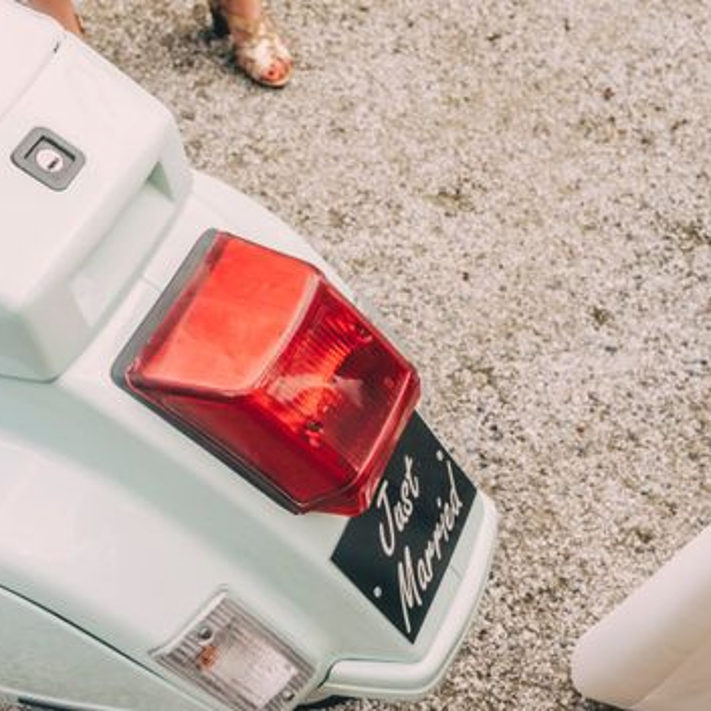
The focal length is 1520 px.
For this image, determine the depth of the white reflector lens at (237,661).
39.0 in.

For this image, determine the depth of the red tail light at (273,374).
34.9 in.

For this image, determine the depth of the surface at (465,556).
42.9 in.

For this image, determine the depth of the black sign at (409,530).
40.9 in.

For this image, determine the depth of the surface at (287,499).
36.8 in.

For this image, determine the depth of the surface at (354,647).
41.0 in.

